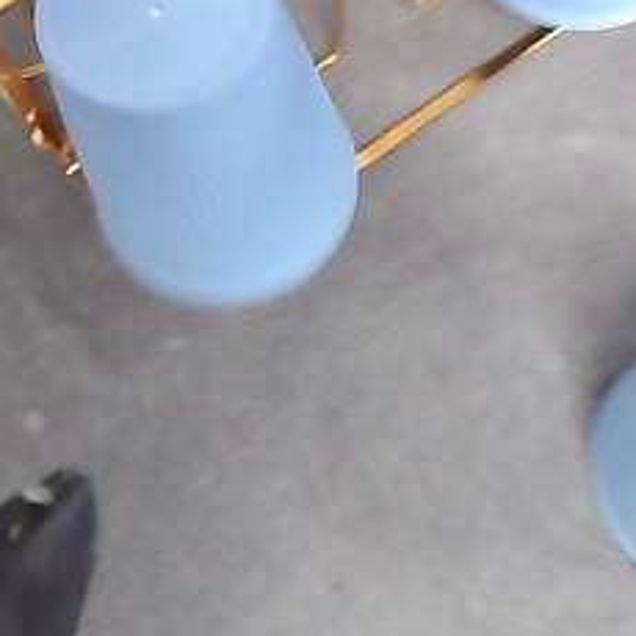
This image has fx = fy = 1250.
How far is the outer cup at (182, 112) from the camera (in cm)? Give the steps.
Actual size ≈ 6.3 cm
Edges: (84, 162), (304, 52)
Size in pixels = sqrt((304 - 84)^2 + (162 - 52)^2) = 246 px
Depth = focal length * actual size / size in pixels = 1250 * 6.3 / 246 = 32.0 cm
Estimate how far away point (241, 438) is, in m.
0.43
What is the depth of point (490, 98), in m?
0.47
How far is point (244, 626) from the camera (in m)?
0.41
